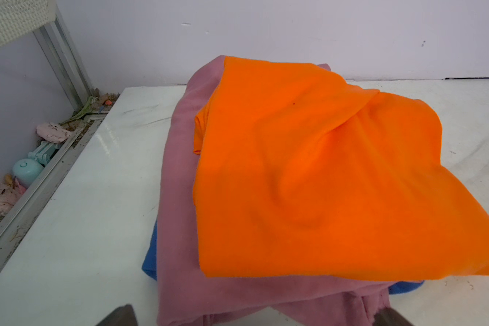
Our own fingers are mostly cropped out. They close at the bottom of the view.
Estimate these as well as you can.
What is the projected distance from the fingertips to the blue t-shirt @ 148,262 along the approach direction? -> approx. 2.8 inches
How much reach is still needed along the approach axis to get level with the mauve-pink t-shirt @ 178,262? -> approx. 2.0 inches
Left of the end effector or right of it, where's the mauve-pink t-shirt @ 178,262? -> left
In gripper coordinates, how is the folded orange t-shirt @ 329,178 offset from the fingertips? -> right by 1.6 inches, up by 1.0 inches, forward by 2.6 inches
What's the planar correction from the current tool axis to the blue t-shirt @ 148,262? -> left by 3.1 inches, down by 1.6 inches
